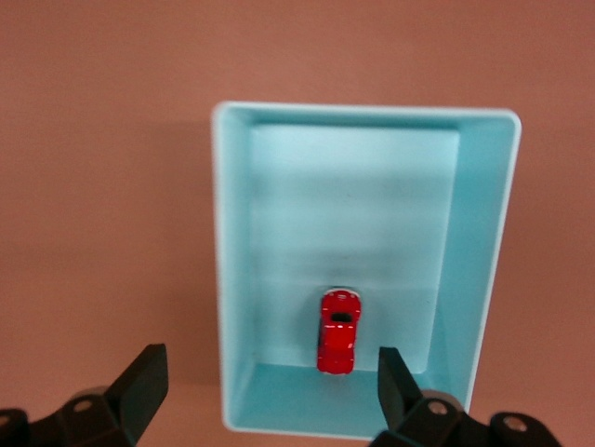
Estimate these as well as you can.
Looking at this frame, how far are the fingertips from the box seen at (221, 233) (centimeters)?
17.6
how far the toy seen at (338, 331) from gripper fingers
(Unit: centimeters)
25.3
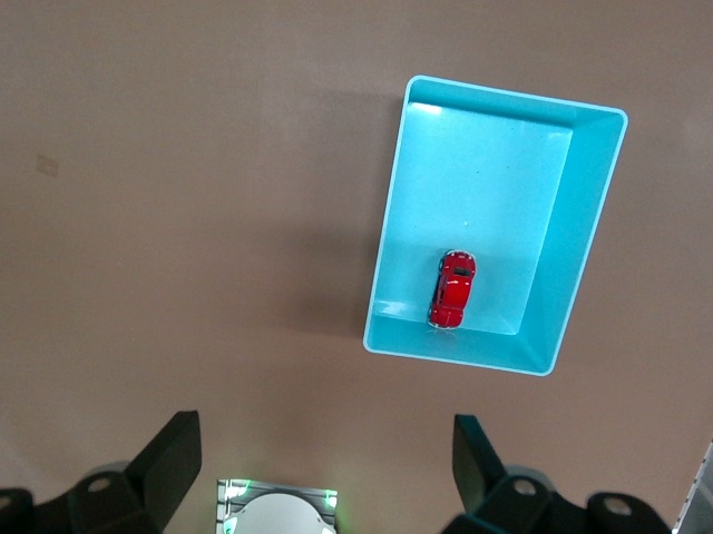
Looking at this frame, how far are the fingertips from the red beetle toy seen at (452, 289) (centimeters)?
43.1
